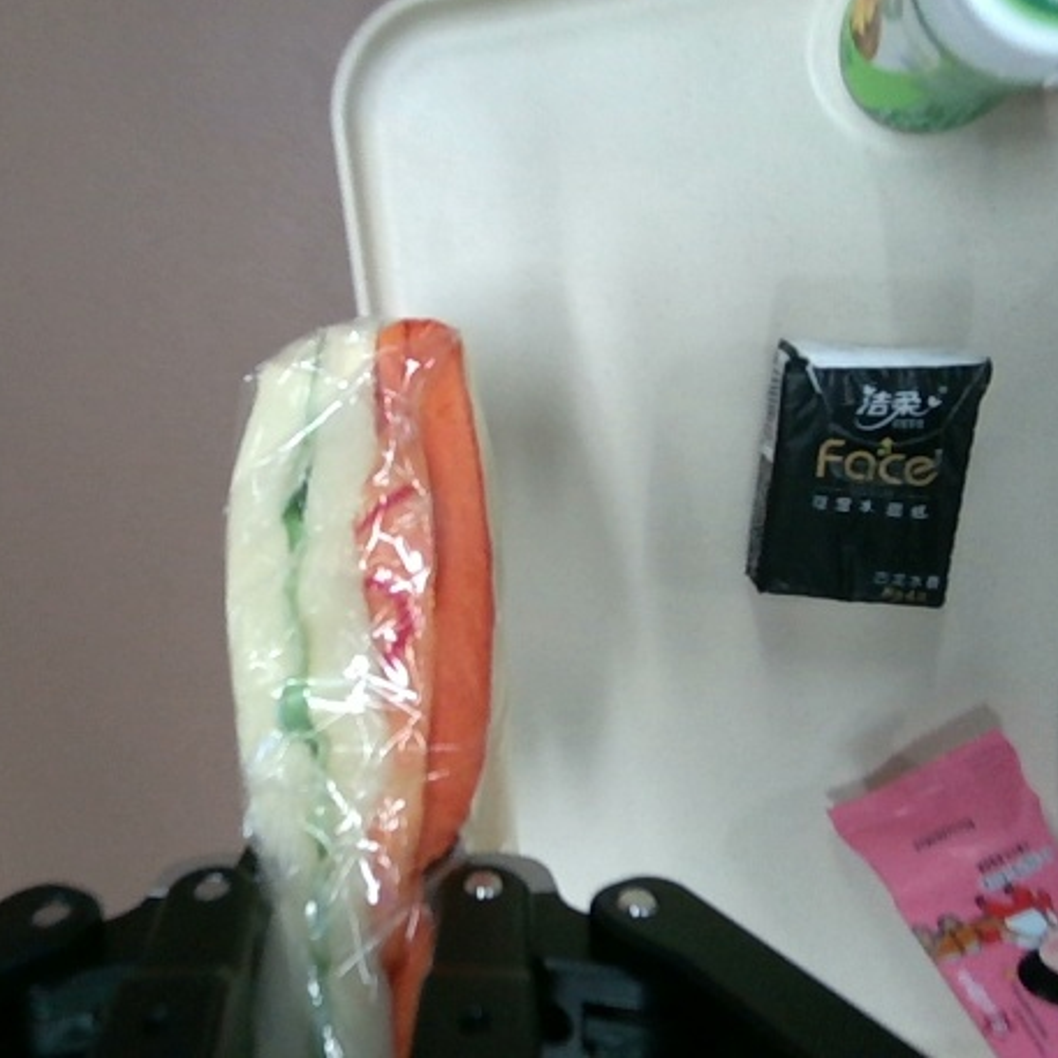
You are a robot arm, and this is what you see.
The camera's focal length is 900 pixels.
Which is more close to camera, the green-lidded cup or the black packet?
The green-lidded cup is nearer the lens.
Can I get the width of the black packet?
About 5.4 centimetres, judging by the image.
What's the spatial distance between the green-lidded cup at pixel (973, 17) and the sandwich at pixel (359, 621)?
Just about 16.9 centimetres.
